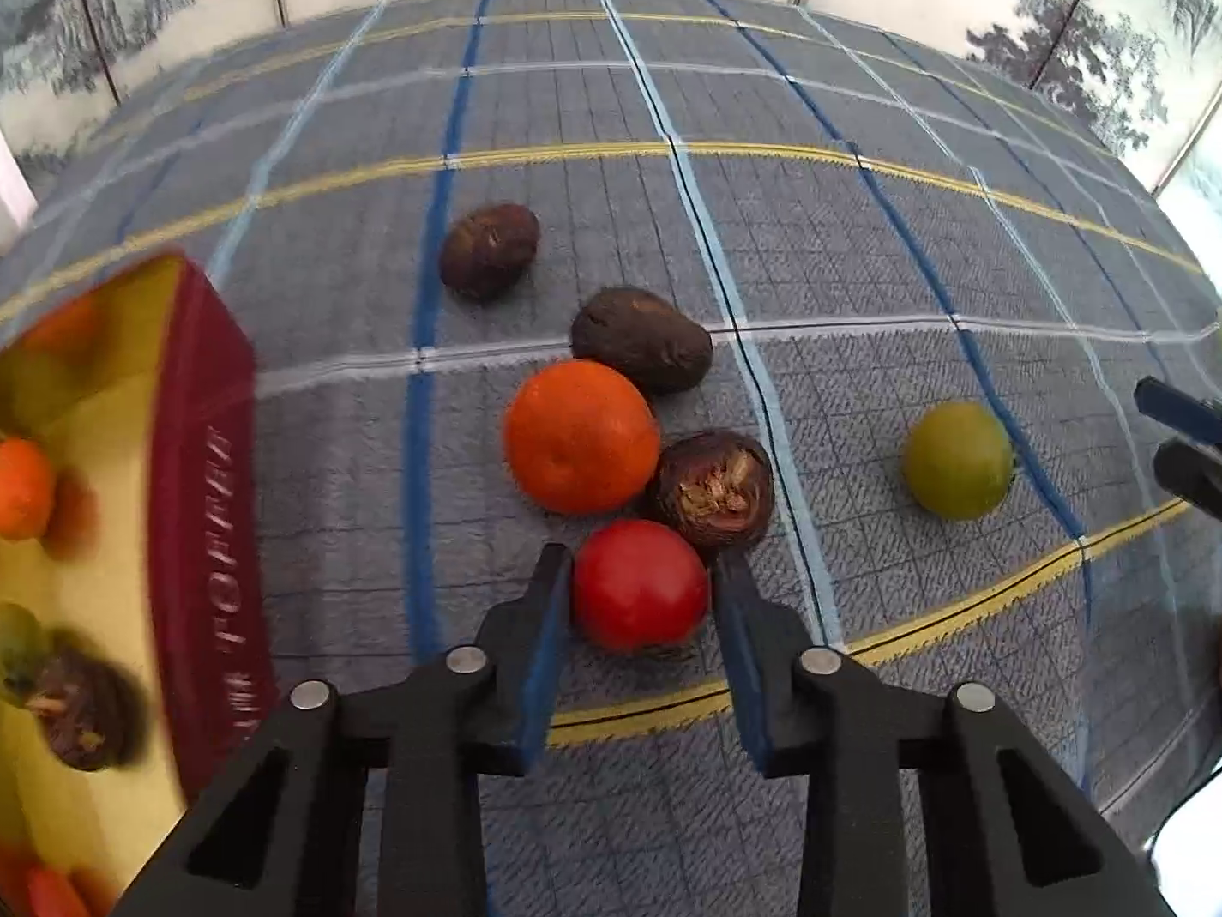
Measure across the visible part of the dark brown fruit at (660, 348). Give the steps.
Real size ≈ 3.8 cm
Edge pixels: (581, 307), (706, 372)
Size in pixels = sqrt((706 - 581)^2 + (372 - 307)^2) = 141 px
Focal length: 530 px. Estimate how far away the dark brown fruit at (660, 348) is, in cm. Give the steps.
Depth = focal length * real size / size in pixels = 530 * 3.8 / 141 = 14.3 cm
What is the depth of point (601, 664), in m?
0.120
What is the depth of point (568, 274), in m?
0.178
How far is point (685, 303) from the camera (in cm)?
17.7
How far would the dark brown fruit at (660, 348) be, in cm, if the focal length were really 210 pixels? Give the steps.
Depth = focal length * real size / size in pixels = 210 * 3.8 / 141 = 5.7 cm
